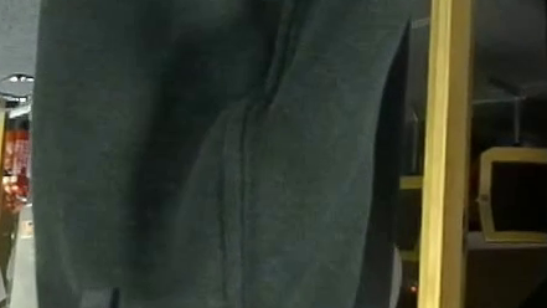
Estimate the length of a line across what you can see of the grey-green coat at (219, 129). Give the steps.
Physical size ~ 8.4 cm
Edges: (33, 110), (376, 145)
Size in the image = sqrt((376 - 33)**2 + (145 - 110)**2) = 345 px
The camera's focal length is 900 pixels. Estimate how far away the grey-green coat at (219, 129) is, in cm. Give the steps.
Distance = focal length * physical size / size in the image = 900 * 8.4 / 345 = 21.9 cm
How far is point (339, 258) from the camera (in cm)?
22.1
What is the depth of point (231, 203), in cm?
20.4
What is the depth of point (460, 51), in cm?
314.4
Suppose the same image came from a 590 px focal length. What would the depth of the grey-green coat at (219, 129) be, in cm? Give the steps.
Distance = focal length * physical size / size in the image = 590 * 8.4 / 345 = 14.4 cm
